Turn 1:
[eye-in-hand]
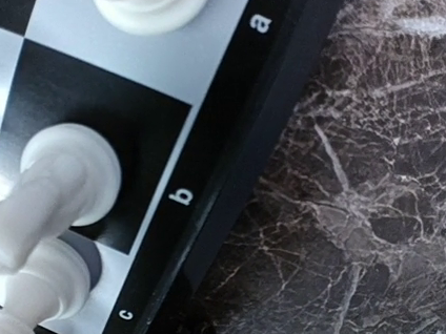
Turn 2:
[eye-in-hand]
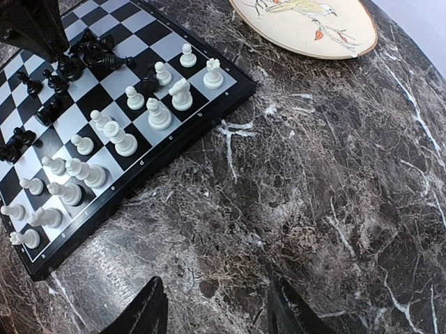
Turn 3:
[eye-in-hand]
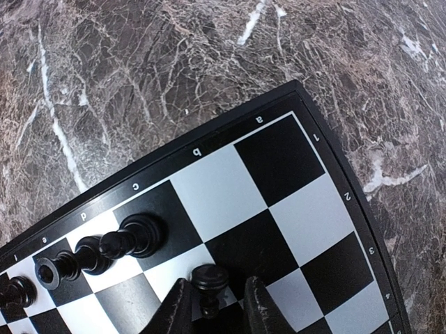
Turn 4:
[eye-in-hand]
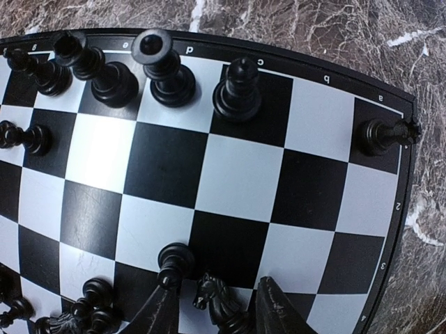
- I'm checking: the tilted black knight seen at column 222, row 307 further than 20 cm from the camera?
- No
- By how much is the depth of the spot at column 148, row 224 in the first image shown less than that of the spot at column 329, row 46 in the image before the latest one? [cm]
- 6.4 cm
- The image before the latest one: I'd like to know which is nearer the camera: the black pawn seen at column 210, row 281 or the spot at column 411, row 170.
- The black pawn seen at column 210, row 281
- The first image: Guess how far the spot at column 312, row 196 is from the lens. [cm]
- Approximately 8.1 cm
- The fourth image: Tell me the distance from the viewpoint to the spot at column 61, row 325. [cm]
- Approximately 8.7 cm
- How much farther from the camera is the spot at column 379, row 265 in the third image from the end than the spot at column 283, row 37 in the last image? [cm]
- 6.9 cm
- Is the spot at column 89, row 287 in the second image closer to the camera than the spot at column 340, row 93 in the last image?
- No
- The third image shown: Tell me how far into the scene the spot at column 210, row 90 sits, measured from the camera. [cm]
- Approximately 12.6 cm
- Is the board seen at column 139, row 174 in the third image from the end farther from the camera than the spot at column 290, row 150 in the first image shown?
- Yes
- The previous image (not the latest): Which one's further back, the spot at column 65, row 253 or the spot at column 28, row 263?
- The spot at column 28, row 263
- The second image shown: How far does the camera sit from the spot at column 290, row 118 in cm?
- Approximately 21.9 cm
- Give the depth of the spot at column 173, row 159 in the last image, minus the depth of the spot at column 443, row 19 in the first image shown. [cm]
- 2.9 cm
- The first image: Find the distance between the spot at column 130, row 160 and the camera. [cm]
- Approximately 5.9 cm
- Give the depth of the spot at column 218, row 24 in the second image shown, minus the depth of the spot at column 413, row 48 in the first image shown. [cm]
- 18.2 cm
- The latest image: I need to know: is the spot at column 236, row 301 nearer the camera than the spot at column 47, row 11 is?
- Yes
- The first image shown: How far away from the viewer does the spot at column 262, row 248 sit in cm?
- Approximately 8.6 cm
